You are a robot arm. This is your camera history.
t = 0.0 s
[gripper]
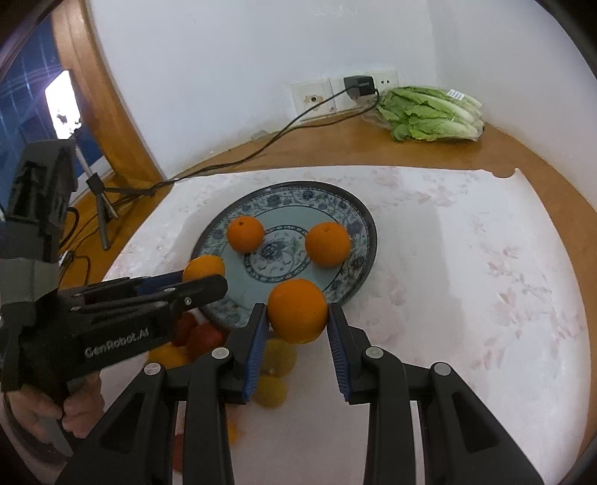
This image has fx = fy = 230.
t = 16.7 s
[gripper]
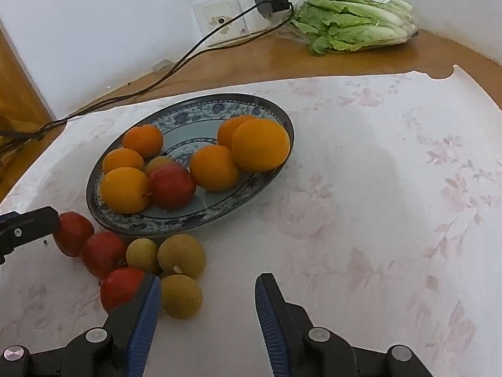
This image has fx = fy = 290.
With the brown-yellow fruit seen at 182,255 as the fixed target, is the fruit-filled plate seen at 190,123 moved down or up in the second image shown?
down
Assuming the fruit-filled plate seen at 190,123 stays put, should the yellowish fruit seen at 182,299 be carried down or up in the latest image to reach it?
up
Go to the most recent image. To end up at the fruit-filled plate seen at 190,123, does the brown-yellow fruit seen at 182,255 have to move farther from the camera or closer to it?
farther
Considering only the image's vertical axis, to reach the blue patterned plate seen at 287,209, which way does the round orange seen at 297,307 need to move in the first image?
up
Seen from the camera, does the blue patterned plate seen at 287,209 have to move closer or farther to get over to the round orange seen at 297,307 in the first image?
closer
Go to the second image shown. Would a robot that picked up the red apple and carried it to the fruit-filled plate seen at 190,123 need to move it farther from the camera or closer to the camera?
farther
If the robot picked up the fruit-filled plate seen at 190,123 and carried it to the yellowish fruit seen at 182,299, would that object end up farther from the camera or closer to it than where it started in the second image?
closer
